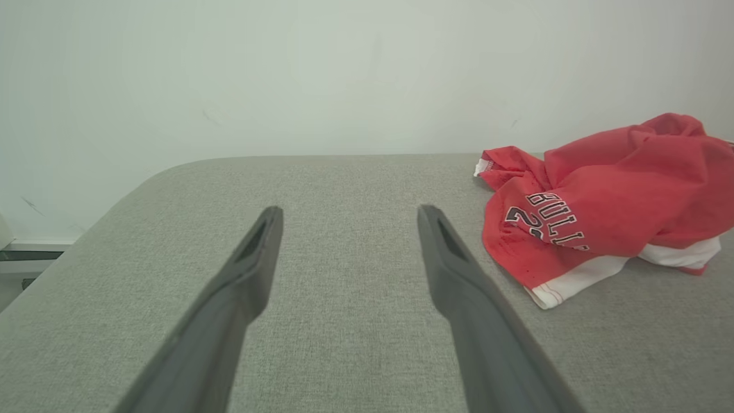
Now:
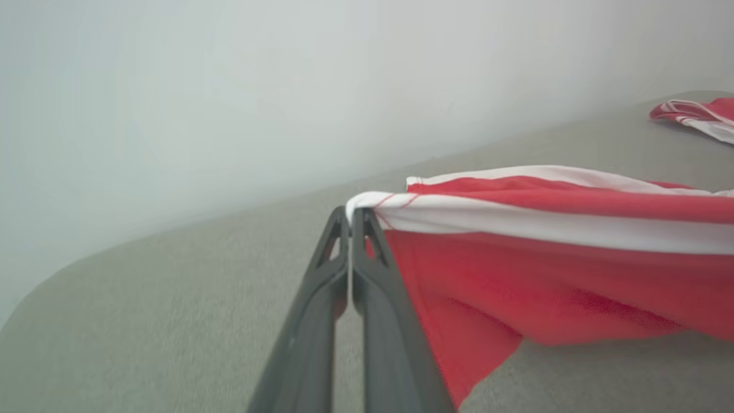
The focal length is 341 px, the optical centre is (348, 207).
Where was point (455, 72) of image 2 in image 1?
[526, 83]
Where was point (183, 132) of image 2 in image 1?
[290, 87]
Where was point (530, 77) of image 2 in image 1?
[599, 102]
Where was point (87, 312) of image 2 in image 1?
[197, 181]
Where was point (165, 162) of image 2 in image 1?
[270, 108]
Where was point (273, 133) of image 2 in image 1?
[357, 103]
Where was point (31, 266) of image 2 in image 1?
[151, 167]
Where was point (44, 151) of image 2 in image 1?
[189, 79]
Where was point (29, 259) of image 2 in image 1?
[151, 161]
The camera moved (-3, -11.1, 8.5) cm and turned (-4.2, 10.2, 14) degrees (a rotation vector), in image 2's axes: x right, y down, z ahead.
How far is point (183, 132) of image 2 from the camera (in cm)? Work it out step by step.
Same point in image 1: (290, 87)
Lens distortion: small
Without the rotation = (290, 87) rotated by (4.2, -10.2, -14) degrees = (189, 78)
Parallax in y = 78 - 132 = -54 px
Pixels from centre = 78 - 207 = -129 px
Depth = (focal length × move down - pixels from centre × move ahead) / parallax = (341 × (-11.1) - (-129) × 8.5) / (-54) = (-3785.1 - (-1096.5)) / (-54) = -2688.6 / (-54) = 49.8 cm
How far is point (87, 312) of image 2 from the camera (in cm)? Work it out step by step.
Same point in image 1: (197, 181)
Lens distortion: too large to triangulate
Depth by eye ≈ 33.0 cm
